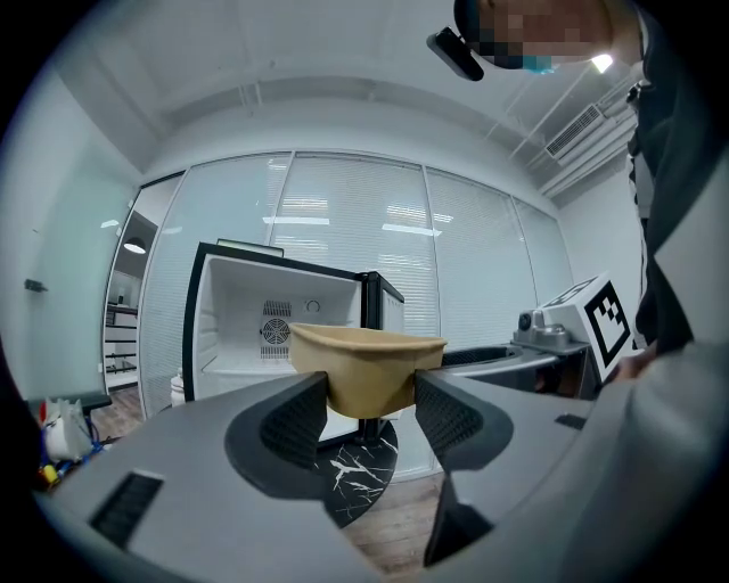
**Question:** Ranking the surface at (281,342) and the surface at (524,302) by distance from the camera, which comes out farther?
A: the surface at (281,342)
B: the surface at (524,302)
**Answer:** B

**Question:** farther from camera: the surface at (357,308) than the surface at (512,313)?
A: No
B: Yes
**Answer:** A

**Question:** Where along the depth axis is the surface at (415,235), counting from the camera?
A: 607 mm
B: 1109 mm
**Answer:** B

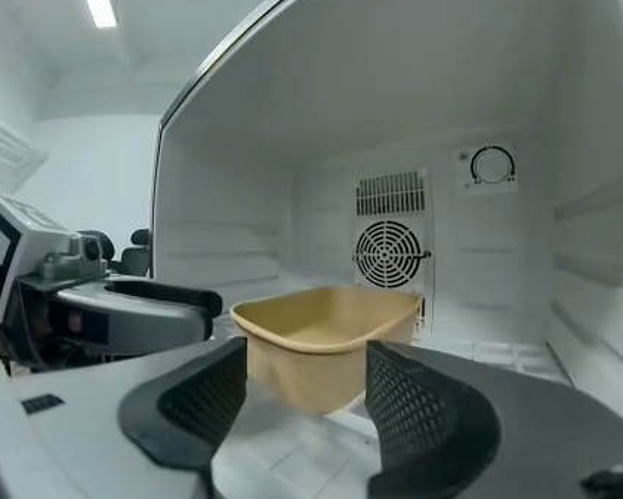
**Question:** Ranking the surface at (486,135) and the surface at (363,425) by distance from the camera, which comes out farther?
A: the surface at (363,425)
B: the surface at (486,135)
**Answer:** B

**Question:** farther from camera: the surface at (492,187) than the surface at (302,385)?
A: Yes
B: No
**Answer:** A

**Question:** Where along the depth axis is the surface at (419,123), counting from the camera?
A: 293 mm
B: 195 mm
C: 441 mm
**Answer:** B

